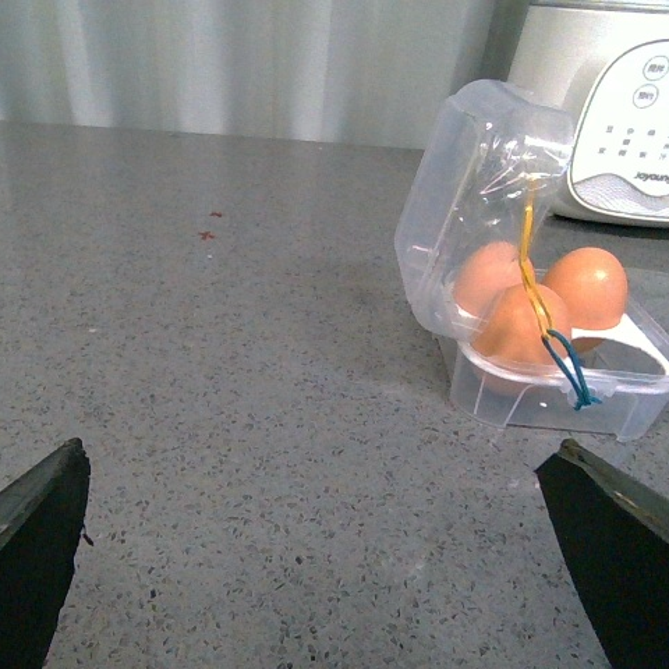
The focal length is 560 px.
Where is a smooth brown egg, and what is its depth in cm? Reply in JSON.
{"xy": [590, 279], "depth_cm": 27.4}
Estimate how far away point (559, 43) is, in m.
0.452
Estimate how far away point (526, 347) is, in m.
0.239
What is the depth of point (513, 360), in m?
0.245
